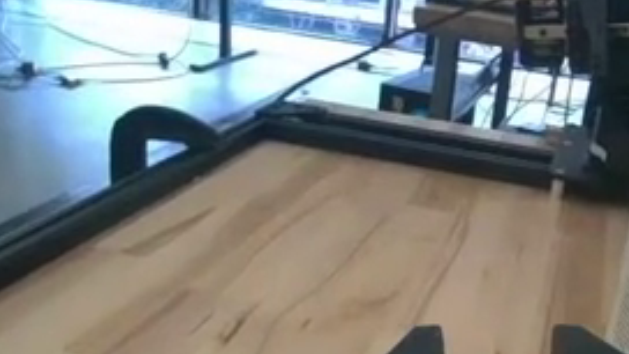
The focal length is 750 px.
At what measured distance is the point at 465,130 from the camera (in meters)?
0.873

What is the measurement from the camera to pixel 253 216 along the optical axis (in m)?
0.614

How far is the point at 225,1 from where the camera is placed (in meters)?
4.994

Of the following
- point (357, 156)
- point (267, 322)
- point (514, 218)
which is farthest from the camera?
point (357, 156)

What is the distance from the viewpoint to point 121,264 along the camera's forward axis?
52.6 centimetres

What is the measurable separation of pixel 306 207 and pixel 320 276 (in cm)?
12.8

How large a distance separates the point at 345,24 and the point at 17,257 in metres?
4.521

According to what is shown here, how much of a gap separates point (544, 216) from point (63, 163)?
2906mm

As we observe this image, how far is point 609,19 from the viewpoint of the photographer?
54.3 cm

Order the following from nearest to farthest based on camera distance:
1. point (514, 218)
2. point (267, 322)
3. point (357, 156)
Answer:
point (267, 322)
point (514, 218)
point (357, 156)

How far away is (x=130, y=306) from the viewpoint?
476 millimetres

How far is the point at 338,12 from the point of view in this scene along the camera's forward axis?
192.58 inches

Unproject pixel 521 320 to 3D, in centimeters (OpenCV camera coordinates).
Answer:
(13.6, 9.4, 47.2)

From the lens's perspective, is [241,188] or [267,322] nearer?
[267,322]

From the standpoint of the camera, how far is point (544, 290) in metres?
0.512

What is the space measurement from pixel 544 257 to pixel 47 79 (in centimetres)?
425.7

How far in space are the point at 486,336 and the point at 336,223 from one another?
0.192 meters

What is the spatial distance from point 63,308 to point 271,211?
7.87 inches

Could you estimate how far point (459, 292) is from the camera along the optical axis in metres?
0.505

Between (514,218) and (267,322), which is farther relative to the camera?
(514,218)

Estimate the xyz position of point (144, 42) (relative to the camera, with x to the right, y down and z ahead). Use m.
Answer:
(-1.048, -0.842, 5.077)

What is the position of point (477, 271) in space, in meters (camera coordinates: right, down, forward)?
(0.120, 0.070, 0.537)

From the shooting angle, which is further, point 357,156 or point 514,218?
point 357,156
